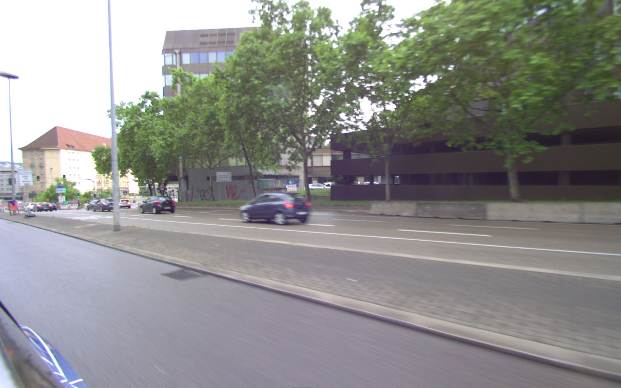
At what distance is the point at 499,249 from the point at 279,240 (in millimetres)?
5585

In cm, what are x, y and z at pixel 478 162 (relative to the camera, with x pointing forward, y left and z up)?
(2462, -1317, 225)

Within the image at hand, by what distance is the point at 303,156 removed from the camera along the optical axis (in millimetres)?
30631

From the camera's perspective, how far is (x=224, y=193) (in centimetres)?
4682

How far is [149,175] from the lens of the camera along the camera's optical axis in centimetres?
4528

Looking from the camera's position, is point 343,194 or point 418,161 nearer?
point 418,161

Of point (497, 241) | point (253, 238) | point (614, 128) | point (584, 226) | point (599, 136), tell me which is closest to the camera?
point (497, 241)

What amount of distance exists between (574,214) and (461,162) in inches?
493

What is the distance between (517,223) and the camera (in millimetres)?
13531

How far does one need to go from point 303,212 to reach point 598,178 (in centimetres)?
3516

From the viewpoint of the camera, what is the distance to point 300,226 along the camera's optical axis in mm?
13991

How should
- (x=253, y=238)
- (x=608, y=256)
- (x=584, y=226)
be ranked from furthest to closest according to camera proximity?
1. (x=584, y=226)
2. (x=253, y=238)
3. (x=608, y=256)

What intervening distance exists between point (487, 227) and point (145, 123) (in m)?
35.5

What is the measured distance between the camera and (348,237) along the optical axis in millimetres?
10048

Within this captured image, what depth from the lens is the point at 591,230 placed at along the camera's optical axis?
413 inches

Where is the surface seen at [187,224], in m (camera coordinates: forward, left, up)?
(15.63, 5.72, -1.51)

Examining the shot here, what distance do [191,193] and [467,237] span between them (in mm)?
49371

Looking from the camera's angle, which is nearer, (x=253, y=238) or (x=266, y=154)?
(x=253, y=238)

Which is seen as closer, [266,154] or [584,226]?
[584,226]

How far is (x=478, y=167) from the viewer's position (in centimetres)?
2460

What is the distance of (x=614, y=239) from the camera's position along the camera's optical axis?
8527mm

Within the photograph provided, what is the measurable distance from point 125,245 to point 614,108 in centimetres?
2687

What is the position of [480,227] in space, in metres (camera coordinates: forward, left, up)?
(12.15, -6.56, -1.25)
